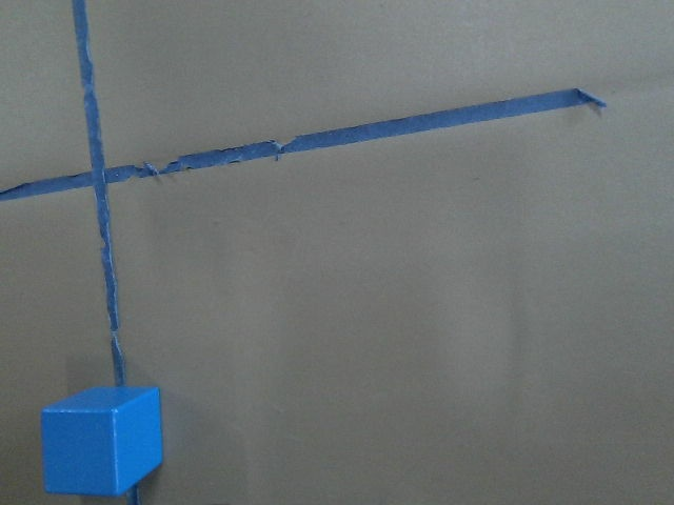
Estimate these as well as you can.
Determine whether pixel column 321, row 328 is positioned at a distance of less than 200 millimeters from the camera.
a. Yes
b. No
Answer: b.
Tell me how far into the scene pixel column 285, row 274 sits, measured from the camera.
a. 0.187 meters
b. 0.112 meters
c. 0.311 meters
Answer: c.
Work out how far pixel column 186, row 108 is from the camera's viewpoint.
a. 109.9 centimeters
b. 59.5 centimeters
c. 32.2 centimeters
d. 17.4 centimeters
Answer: c.
